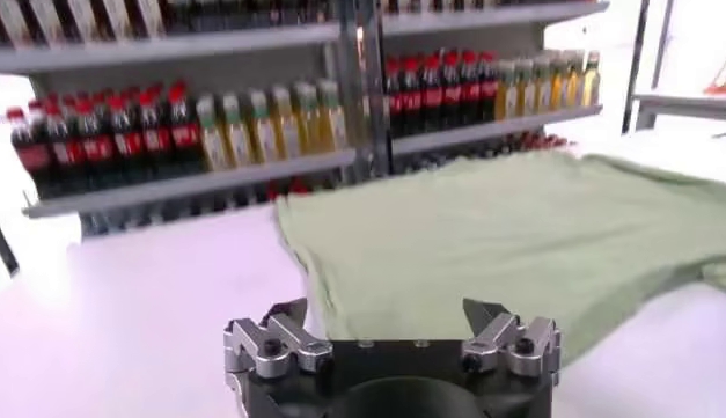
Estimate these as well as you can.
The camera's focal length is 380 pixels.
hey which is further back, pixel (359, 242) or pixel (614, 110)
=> pixel (614, 110)
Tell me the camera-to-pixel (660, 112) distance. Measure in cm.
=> approximately 122.8 centimeters
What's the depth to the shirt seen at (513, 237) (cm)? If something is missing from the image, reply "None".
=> approximately 45.5 centimeters
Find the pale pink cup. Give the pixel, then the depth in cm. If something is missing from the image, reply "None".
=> None
